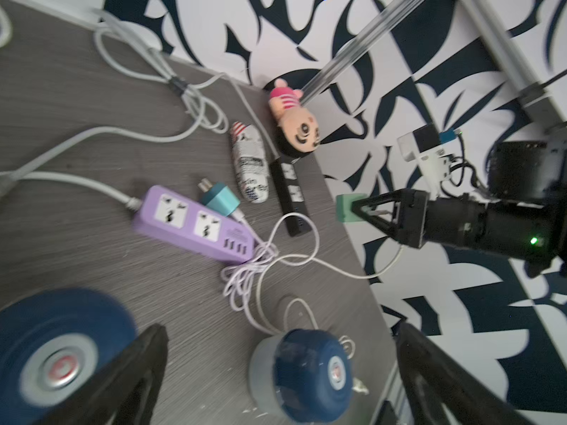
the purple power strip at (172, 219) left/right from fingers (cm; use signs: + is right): -12.7
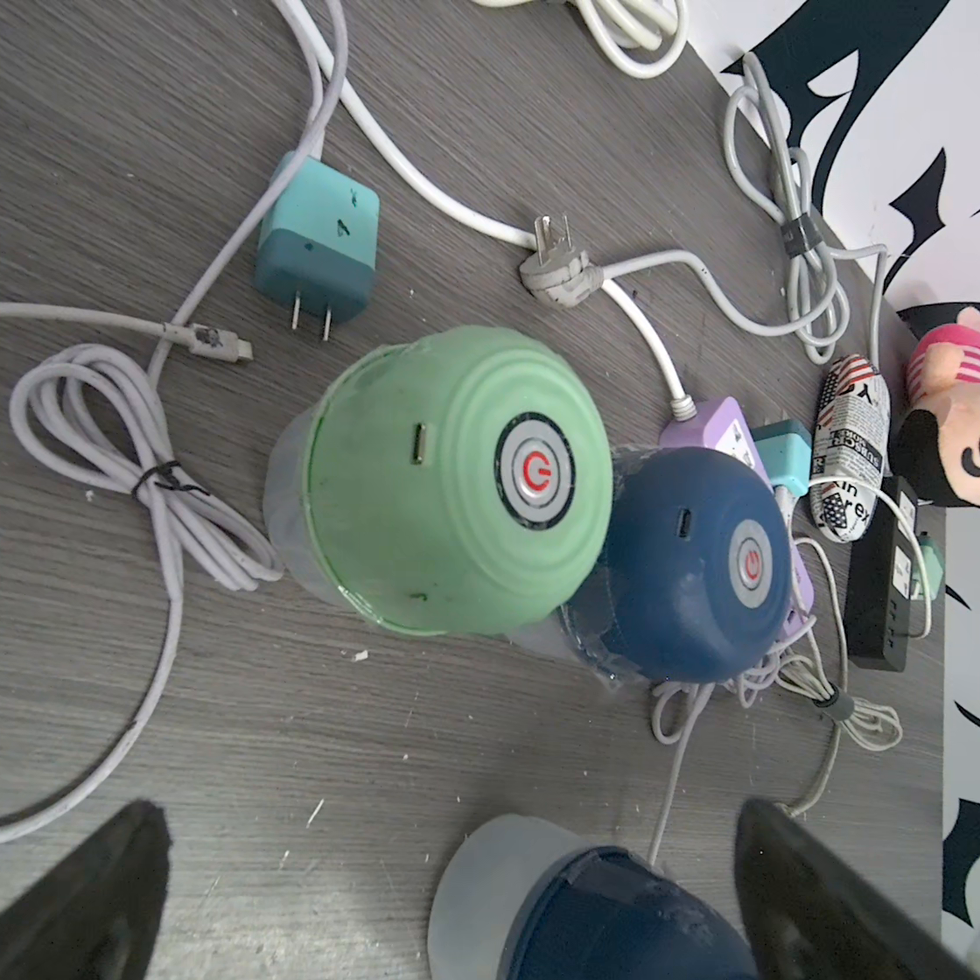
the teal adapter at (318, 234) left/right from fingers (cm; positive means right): -4.3
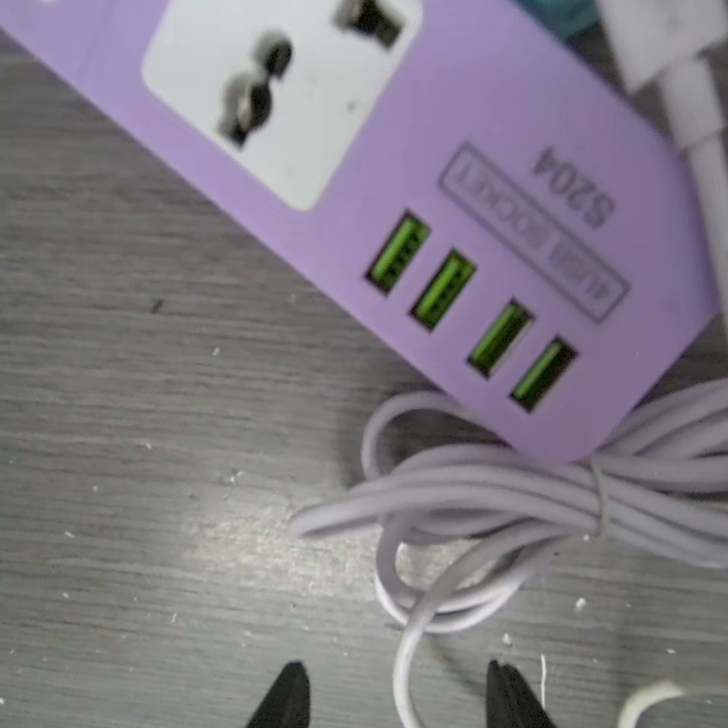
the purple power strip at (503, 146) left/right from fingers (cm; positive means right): 1.4
